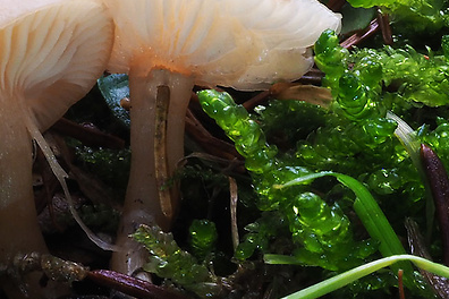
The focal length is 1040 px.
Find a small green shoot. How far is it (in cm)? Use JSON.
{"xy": [363, 212], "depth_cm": 10.1}
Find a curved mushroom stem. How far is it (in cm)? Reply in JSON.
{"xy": [145, 161], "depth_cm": 11.7}
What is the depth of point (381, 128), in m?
0.104
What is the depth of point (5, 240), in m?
0.115
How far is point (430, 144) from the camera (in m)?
0.107
